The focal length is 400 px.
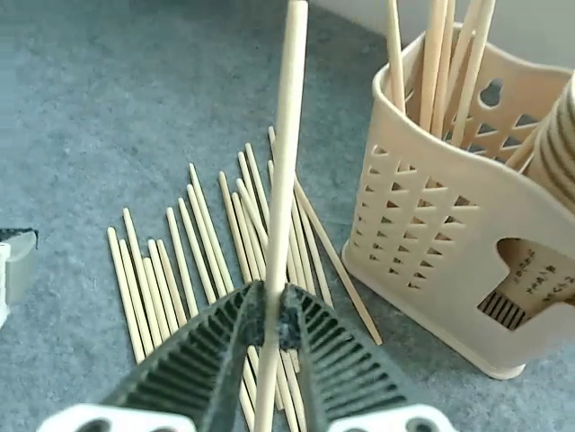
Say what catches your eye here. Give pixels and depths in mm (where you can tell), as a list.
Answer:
- held stick (286, 135)
- basket (422, 207): 206 mm
- stored sticks (436, 54): 202 mm

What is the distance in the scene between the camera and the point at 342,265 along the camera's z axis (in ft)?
1.004

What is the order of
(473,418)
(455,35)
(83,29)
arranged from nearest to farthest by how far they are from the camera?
1. (455,35)
2. (473,418)
3. (83,29)

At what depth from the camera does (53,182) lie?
1.127 feet

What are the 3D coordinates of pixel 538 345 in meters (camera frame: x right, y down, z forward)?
(0.129, 0.069, 0.218)

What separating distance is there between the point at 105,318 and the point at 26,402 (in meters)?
0.065

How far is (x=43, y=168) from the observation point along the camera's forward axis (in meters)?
0.351

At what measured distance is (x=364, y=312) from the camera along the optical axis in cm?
28.5

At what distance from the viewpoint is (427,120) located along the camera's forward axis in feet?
0.727

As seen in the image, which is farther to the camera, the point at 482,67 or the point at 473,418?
the point at 473,418

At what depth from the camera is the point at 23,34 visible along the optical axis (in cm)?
45.7

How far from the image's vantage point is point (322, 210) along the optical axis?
0.336 meters

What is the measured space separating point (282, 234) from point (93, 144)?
31.5 centimetres

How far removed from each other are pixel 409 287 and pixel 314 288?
67 mm

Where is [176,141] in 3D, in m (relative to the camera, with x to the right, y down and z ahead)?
(-0.112, -0.069, 0.373)

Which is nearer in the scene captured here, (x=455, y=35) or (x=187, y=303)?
(x=455, y=35)

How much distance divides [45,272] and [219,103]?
21.5 cm

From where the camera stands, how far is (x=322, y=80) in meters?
0.425
